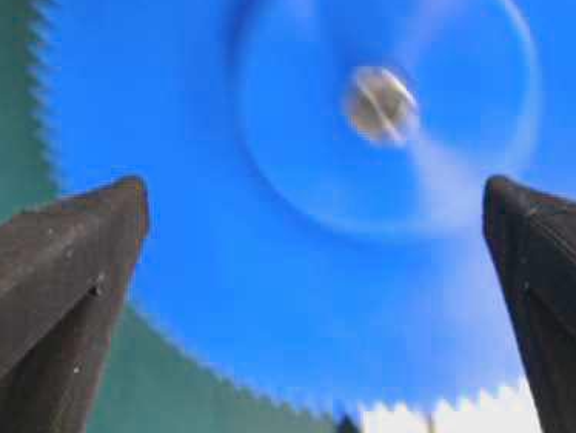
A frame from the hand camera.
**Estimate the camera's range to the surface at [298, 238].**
approx. 21.1 cm

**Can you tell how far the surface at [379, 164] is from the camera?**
approx. 19.5 cm

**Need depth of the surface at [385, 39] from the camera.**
approx. 18.8 cm

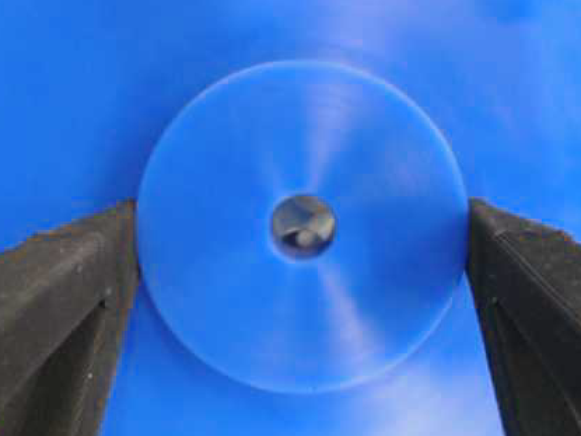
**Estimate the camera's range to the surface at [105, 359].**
approx. 14.7 cm

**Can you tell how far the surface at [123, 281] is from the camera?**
approx. 15.4 cm

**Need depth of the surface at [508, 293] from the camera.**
approx. 13.0 cm

